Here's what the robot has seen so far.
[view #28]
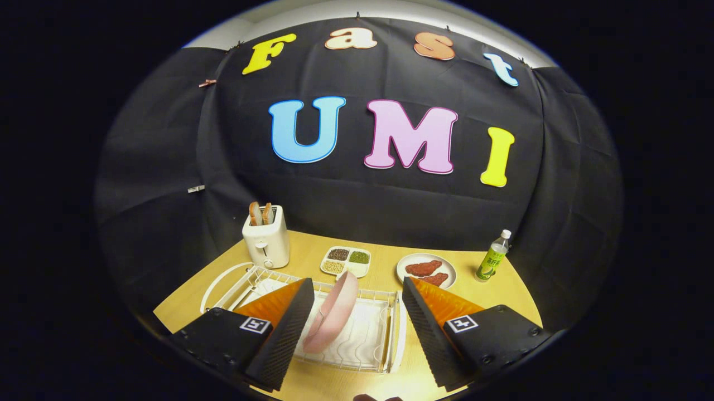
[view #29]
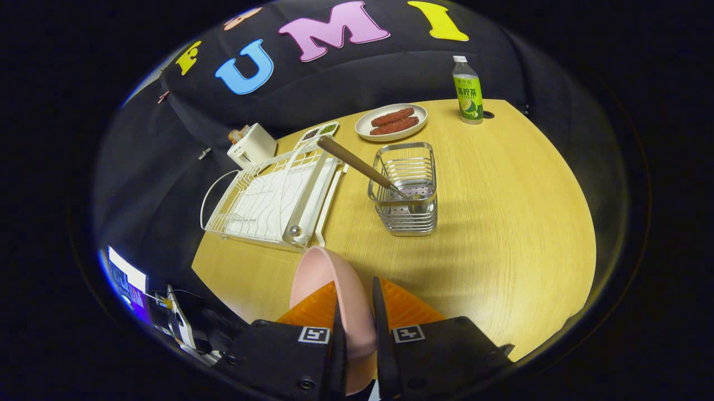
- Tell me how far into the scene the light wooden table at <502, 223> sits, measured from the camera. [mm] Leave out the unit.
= 199
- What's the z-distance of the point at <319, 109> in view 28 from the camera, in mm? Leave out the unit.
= 580
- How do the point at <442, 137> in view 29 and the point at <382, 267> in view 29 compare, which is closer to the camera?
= point at <382, 267> in view 29
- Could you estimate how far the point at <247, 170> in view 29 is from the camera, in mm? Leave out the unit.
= 529
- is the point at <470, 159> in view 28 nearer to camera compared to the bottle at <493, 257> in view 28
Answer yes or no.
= No.
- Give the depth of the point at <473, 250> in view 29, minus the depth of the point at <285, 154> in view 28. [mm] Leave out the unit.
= -462
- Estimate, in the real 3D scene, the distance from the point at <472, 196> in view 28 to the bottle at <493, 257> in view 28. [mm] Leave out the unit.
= 342
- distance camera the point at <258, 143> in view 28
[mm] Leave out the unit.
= 647
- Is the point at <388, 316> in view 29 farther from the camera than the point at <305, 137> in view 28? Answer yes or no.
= No.
